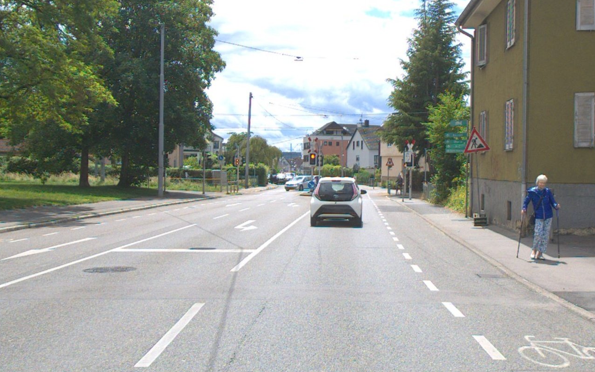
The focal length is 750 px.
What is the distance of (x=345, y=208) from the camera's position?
2245 cm

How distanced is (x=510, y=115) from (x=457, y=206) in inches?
499

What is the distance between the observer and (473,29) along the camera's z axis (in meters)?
27.5

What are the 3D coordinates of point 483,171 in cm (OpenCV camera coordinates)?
(634, -46, 2539)

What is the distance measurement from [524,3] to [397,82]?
4984cm

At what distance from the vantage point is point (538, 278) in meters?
11.5

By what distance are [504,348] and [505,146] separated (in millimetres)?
15534

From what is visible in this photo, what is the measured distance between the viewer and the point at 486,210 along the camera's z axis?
2476 centimetres

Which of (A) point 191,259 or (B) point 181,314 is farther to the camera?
(A) point 191,259

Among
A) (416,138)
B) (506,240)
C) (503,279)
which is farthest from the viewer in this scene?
(416,138)

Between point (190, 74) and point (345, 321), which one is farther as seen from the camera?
point (190, 74)

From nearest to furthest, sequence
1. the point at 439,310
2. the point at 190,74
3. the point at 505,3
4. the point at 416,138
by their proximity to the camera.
the point at 439,310 < the point at 505,3 < the point at 190,74 < the point at 416,138

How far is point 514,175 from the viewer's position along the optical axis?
2033cm

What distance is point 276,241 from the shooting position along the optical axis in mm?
17685

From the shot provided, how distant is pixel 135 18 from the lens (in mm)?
48841

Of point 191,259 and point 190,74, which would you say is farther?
point 190,74

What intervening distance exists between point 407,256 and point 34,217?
15912 mm

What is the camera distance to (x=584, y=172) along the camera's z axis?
60.3ft

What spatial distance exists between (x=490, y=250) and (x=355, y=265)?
4.23 m

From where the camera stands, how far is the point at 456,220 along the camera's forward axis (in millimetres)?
25843

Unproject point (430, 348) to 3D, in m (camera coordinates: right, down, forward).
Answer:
(1.20, 1.41, 6.77)

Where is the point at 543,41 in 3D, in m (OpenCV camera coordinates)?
(6.10, -3.43, 18.37)

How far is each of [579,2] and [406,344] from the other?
1397cm
